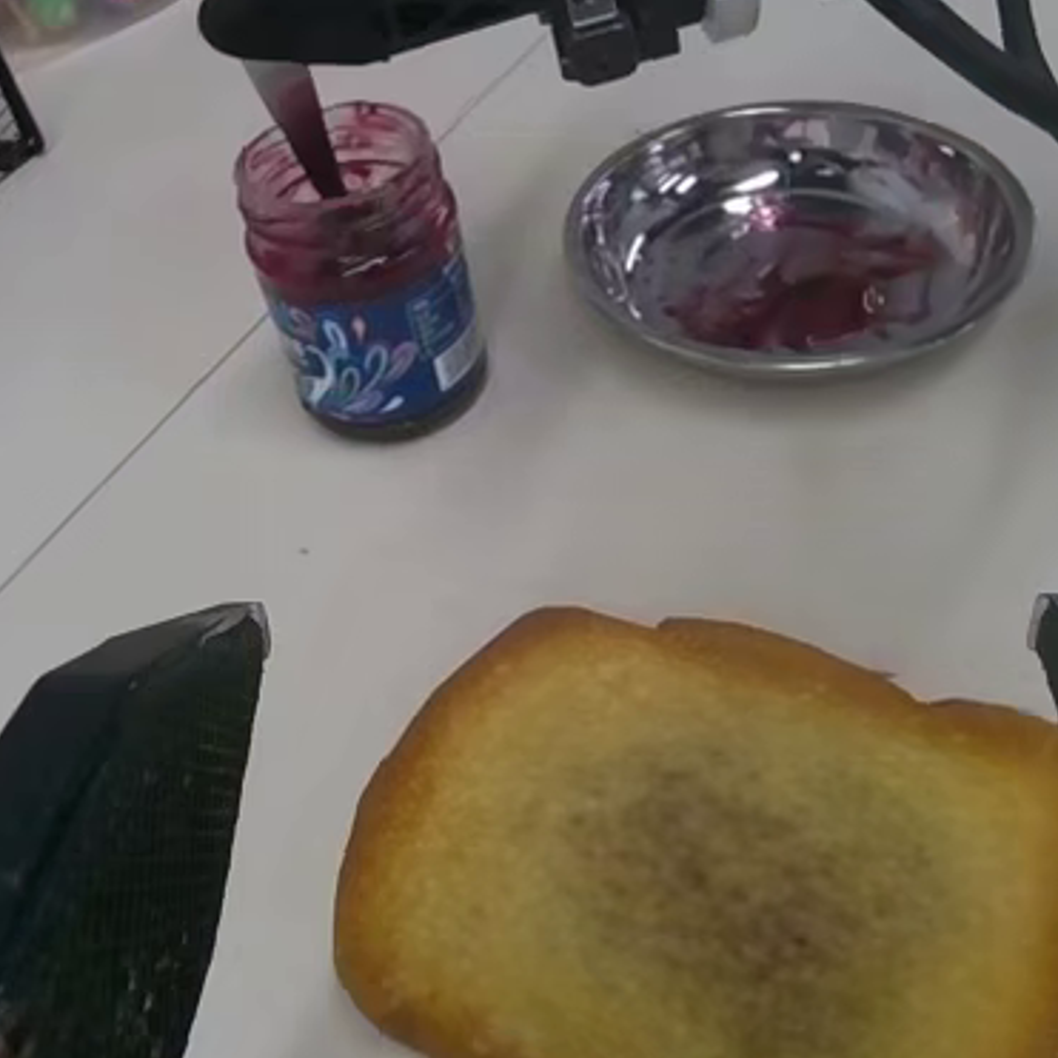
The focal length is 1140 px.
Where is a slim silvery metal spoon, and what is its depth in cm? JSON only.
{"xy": [312, 132], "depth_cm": 27.7}
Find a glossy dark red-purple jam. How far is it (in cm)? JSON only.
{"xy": [355, 278], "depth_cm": 28.6}
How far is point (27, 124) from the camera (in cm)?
46.4
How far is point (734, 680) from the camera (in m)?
0.241
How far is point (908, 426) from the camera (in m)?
0.313
